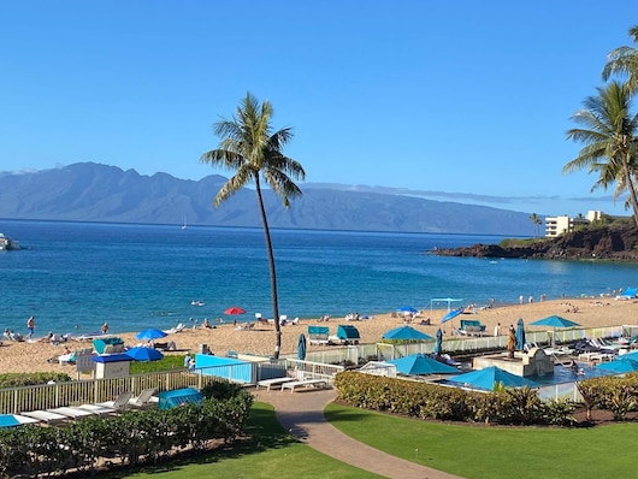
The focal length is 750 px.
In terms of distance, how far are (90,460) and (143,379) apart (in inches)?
246

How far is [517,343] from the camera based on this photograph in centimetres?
3404

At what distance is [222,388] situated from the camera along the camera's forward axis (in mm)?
18174

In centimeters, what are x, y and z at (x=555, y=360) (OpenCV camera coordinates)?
(984, 504, 3120)

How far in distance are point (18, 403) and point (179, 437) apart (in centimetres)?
536

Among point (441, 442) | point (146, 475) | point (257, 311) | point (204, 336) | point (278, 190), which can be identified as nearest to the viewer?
point (146, 475)

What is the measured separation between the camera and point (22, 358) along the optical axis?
35.8m

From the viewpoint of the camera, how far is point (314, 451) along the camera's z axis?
1546 cm

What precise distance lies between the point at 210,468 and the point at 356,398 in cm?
673

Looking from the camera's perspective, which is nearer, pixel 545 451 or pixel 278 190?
pixel 545 451

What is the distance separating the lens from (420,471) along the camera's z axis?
564 inches

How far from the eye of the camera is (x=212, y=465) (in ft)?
48.3

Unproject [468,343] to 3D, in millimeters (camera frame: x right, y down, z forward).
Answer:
(6470, 4497, 32424)

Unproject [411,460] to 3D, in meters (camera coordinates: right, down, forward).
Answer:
(1.86, 4.46, 15.18)

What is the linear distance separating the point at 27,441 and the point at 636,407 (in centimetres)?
1489

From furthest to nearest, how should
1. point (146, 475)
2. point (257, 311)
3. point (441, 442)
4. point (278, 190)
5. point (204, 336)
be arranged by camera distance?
point (257, 311)
point (204, 336)
point (278, 190)
point (441, 442)
point (146, 475)

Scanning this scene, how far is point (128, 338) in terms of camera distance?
43.7m

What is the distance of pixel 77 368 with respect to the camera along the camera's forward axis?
86.3 feet

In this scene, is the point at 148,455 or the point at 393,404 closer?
the point at 148,455

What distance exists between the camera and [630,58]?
33.0m

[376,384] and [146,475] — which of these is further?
[376,384]

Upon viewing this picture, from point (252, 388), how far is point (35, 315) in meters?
36.5

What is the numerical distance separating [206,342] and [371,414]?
82.7 ft
